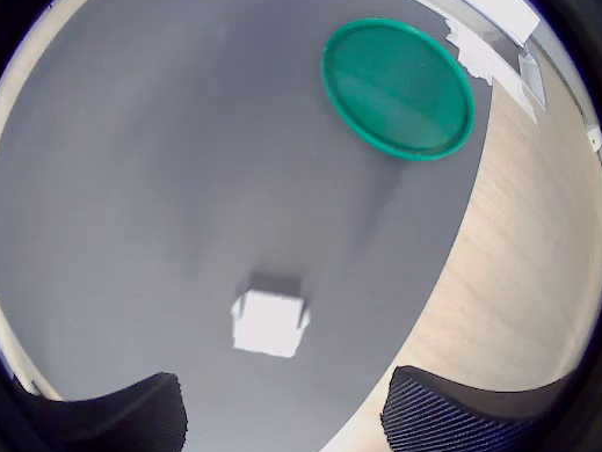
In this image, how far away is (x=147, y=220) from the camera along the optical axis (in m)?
0.13

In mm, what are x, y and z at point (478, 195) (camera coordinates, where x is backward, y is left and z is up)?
(-145, -93, 15)

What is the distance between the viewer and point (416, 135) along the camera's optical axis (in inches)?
5.55

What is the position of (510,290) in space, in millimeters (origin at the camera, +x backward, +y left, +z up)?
(-144, -124, -39)

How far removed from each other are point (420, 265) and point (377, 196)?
0.04m

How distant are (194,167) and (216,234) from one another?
0.103 ft

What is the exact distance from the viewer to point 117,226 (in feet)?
0.44

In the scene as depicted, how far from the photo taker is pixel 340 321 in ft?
0.45

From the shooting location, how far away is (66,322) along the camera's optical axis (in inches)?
4.97

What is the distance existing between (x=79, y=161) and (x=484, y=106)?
23.5cm

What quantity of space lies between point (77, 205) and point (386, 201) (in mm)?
157

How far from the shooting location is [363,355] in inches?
5.36

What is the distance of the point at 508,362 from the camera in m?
0.14

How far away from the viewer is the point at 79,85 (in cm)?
13.5

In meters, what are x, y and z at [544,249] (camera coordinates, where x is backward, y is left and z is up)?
(-0.148, -0.166, -0.018)

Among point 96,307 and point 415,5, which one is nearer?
point 96,307

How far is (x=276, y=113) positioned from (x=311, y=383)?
12.4 centimetres

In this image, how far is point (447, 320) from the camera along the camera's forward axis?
0.460 feet

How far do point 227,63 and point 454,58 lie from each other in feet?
0.44
